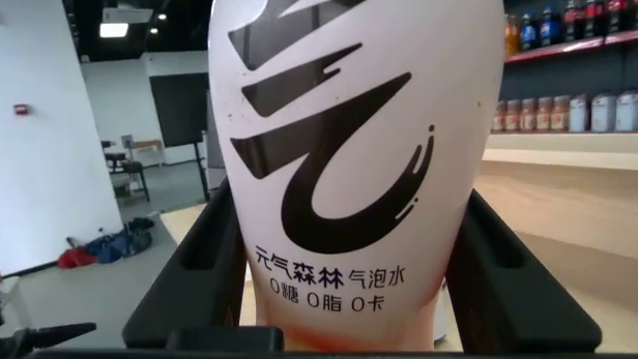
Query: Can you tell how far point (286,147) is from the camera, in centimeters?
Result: 6.7 cm.
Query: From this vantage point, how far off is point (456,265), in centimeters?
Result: 9.6 cm.
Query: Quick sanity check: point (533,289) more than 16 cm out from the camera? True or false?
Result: False.
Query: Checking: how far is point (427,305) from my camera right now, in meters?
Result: 0.093 m.
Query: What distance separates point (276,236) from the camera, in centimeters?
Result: 7.8 cm.
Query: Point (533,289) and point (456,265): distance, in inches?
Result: 0.9 in.
